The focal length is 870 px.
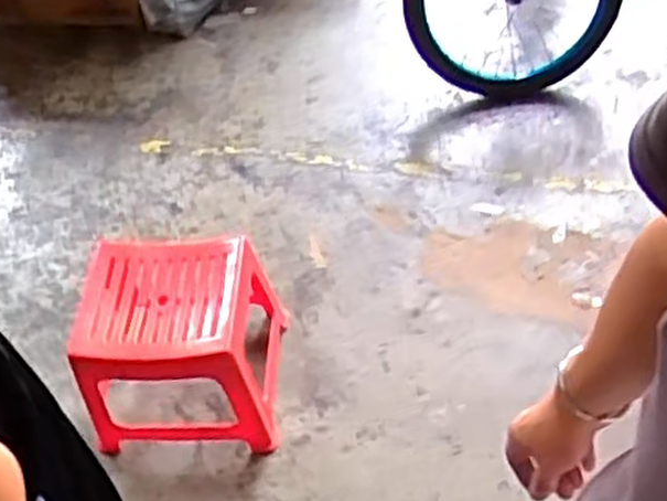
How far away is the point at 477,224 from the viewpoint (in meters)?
1.750

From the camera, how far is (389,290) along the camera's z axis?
5.562 feet

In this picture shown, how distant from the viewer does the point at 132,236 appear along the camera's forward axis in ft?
6.135

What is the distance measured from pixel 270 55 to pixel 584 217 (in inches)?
35.80

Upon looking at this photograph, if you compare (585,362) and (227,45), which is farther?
(227,45)

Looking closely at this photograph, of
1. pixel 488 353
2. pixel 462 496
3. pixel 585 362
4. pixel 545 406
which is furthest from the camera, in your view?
pixel 488 353

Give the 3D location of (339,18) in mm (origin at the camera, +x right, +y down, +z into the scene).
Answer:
(14, -602, 2252)

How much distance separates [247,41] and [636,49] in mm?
951

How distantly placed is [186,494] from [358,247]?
59.4cm

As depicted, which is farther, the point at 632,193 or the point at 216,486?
the point at 632,193

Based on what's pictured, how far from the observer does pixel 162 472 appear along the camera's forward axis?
1.517 meters

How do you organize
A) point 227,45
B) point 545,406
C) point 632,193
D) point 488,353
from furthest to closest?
1. point 227,45
2. point 632,193
3. point 488,353
4. point 545,406

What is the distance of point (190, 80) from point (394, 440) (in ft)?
3.729

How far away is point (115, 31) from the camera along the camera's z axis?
2273 millimetres

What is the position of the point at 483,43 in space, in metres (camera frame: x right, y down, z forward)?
(0.336, -0.464, 1.955)

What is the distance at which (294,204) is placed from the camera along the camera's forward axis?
187.8 centimetres

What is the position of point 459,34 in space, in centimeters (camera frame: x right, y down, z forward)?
(27.9, -47.9, 193.5)

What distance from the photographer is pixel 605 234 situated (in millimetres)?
1697

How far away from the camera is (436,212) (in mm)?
1793

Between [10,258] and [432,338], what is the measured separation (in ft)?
3.074

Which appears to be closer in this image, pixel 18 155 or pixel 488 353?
pixel 488 353

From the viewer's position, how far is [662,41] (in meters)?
1.997

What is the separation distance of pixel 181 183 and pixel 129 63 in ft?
1.577
